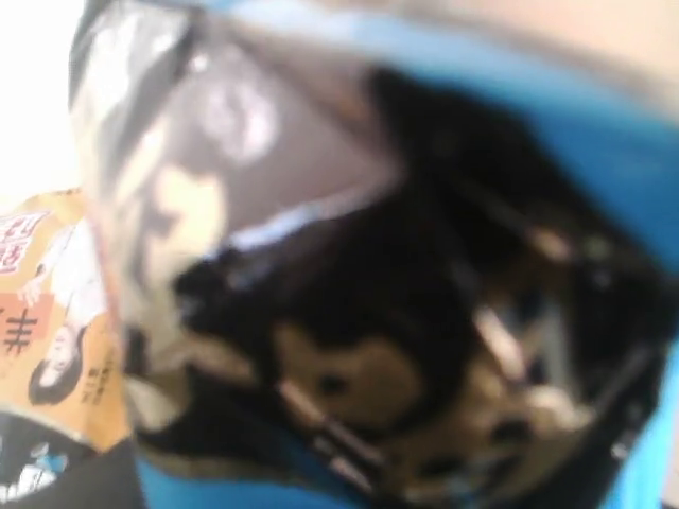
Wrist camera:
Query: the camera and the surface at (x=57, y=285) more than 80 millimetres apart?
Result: yes
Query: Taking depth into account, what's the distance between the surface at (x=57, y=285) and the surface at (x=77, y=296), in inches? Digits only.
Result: 0.5
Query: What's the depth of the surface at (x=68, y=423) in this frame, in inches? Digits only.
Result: 6.2
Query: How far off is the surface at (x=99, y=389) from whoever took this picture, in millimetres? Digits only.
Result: 160
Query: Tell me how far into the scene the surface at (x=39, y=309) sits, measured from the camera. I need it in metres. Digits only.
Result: 0.184
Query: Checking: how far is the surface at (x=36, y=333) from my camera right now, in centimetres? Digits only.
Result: 18.0
